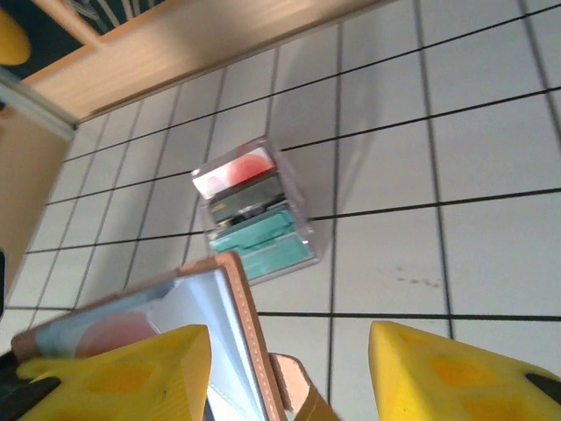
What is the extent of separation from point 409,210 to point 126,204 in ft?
1.407

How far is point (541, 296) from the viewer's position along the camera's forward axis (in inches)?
9.92

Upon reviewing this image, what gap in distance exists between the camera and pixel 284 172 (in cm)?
35.5

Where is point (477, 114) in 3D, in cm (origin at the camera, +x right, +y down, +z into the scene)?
(19.1, -9.6, 33.2)

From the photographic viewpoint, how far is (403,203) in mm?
331

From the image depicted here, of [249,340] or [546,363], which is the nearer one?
[249,340]

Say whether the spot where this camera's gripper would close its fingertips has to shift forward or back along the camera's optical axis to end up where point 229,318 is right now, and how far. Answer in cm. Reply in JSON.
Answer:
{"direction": "forward", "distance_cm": 4.0}

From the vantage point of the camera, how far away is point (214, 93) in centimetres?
55.8

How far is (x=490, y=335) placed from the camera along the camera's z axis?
0.843 feet

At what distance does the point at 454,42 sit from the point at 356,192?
202 mm

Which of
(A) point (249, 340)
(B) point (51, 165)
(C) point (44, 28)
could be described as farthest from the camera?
(B) point (51, 165)

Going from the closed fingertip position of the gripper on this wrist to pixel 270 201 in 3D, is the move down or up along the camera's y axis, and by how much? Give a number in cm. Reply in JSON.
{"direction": "up", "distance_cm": 4.7}

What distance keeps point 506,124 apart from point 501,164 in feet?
0.140

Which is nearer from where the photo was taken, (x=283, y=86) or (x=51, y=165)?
(x=283, y=86)

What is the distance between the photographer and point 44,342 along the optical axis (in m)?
0.179

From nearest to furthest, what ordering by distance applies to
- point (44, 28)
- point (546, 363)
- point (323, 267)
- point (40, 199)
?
1. point (546, 363)
2. point (323, 267)
3. point (44, 28)
4. point (40, 199)

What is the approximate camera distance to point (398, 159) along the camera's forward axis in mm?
353

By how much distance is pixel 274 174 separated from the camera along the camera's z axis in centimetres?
34.5

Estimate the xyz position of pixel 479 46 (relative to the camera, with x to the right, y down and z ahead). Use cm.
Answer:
(21.0, -17.6, 36.1)

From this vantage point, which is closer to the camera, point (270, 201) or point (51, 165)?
point (270, 201)

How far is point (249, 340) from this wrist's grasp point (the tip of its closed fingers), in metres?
0.042

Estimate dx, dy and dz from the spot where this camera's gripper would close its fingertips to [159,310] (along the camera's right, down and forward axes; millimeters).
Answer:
(-56, 9, 62)

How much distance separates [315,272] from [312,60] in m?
0.299

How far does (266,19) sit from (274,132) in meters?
0.207

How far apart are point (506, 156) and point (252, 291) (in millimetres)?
275

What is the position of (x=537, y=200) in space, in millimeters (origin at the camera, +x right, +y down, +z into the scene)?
(209, -11, 278)

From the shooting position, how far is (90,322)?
17.0 centimetres
